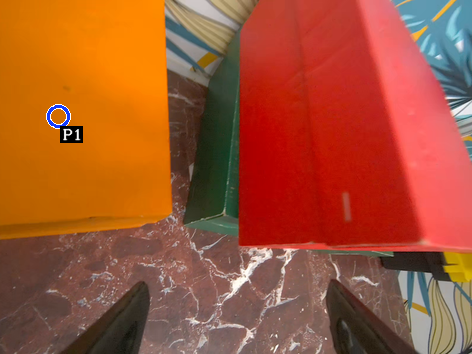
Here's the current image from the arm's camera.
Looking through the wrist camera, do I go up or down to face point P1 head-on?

up

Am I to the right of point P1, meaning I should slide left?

yep

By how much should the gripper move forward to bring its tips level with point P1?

approximately 6.6cm

